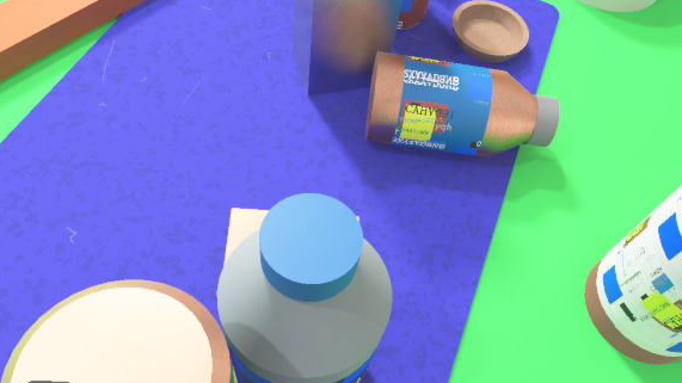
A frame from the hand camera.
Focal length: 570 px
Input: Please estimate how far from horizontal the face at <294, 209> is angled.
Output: 0°
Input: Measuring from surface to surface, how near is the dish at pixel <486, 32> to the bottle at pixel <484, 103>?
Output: 41 mm
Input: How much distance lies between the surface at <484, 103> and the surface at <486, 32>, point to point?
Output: 122 mm
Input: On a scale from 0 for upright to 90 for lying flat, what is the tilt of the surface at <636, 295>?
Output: 0°
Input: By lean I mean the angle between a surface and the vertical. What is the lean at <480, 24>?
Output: 88°
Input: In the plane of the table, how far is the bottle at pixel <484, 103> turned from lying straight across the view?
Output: 5°
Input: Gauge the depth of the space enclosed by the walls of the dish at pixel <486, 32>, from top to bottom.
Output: 10 mm
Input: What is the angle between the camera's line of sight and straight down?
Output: 34°
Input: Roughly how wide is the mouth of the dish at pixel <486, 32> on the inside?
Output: 47 mm
